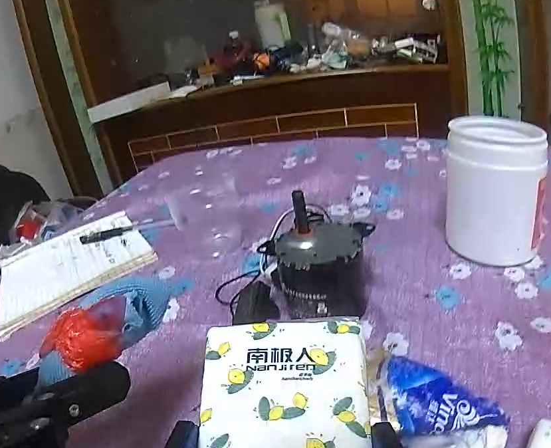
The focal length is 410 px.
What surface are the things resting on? A table with a purple floral tablecloth
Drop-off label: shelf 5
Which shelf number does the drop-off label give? The drop-off label gives shelf 5.
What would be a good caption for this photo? A robot's gripper reaches over a cluttered table with a flowery purple cloth, holding a lemon-patterned packet.
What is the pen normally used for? Writing
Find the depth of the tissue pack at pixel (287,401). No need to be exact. 0.10 m
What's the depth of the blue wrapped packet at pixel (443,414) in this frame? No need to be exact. 0.15 m
